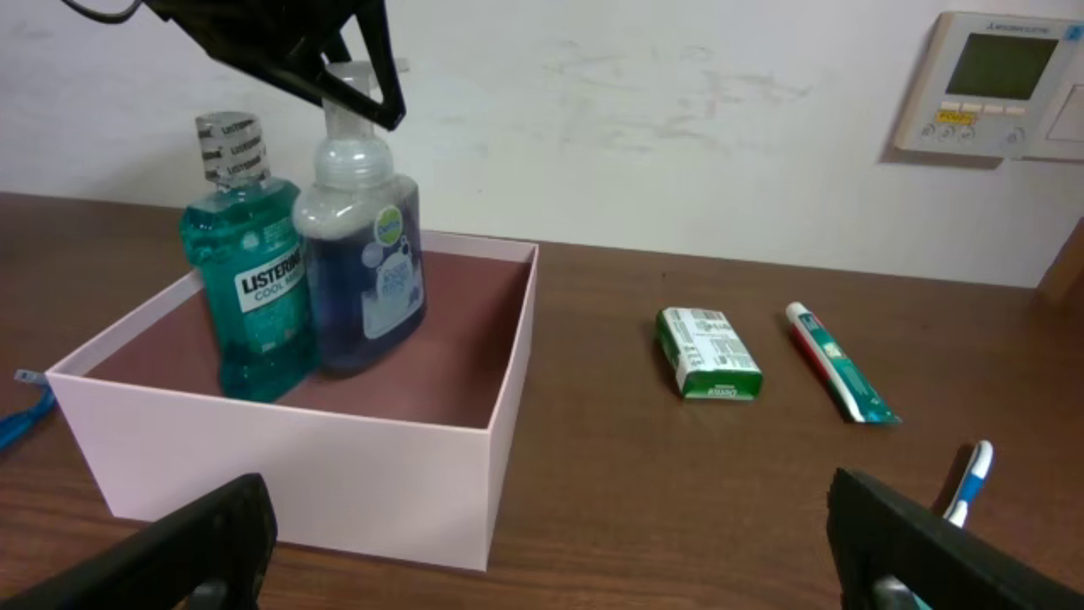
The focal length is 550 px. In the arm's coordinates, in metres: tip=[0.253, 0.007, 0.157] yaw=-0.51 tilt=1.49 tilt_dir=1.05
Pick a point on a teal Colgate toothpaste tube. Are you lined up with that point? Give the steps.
Teal Colgate toothpaste tube: at (864, 405)
Spot straight below the gripper: below the image
Error right in the image ~ 0.246 m
Error up in the image ~ 0.240 m
Image right, in the arm's axes = (cos(yaw), sin(yaw)) = (cos(-0.51), sin(-0.51)) = (0.873, -0.488)
Image up, in the arm's axes = (-sin(yaw), cos(yaw)) = (0.488, 0.873)
Move = error right * image right + error up * image up = 0.246 * (0.873, -0.488) + 0.240 * (0.488, 0.873) = (0.332, 0.089) m
Target = tip + move = (0.253, 0.007) + (0.332, 0.089) = (0.585, 0.096) m
Distance to move = sqrt(0.332**2 + 0.089**2) = 0.344 m
Lined up (within 0.02 m)? 0.344 >= 0.02, so no
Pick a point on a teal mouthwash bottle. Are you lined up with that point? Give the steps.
Teal mouthwash bottle: at (243, 243)
Spot straight below the gripper: below the image
Error right in the image ~ -0.156 m
Error up in the image ~ 0.207 m
Image right, in the arm's axes = (cos(yaw), sin(yaw)) = (cos(-0.51), sin(-0.51)) = (0.873, -0.488)
Image up, in the arm's axes = (-sin(yaw), cos(yaw)) = (0.488, 0.873)
Move = error right * image right + error up * image up = -0.156 * (0.873, -0.488) + 0.207 * (0.488, 0.873) = (-0.035, 0.257) m
Target = tip + move = (0.253, 0.007) + (-0.035, 0.257) = (0.218, 0.264) m
Distance to move = sqrt((-0.035)**2 + 0.257**2) = 0.259 m
Lined up (within 0.02 m)? 0.259 >= 0.02, so no
